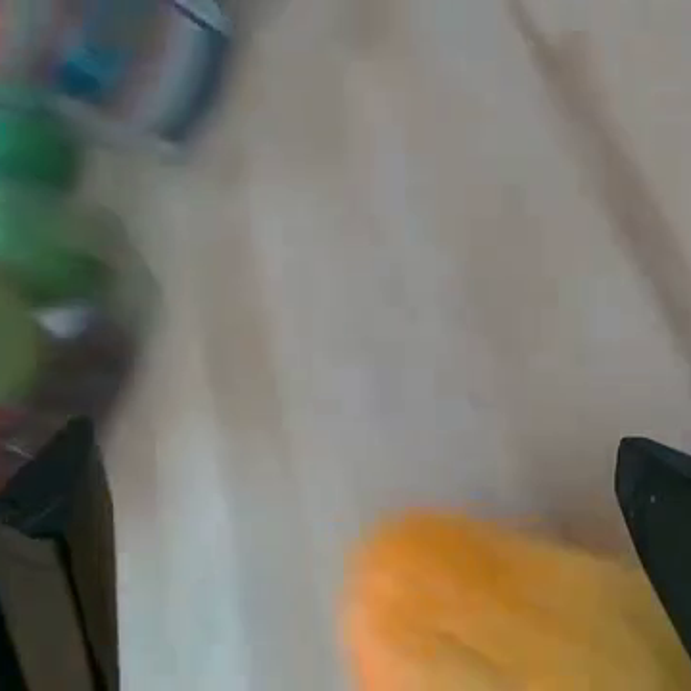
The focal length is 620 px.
the mango at (500, 605) separation from fingertips: 5.4 cm
